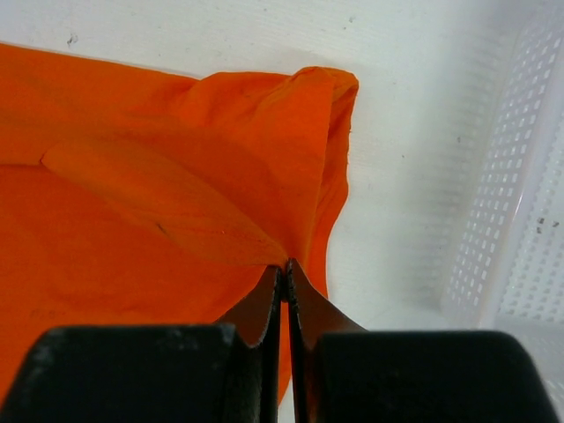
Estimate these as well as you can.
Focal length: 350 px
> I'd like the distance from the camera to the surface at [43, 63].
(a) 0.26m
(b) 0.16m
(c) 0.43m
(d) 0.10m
a
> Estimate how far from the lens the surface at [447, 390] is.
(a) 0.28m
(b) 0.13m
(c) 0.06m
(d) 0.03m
d
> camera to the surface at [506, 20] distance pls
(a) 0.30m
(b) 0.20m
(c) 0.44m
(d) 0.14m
a
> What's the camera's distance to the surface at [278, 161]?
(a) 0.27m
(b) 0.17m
a
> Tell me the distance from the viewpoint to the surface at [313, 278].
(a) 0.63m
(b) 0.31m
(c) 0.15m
b
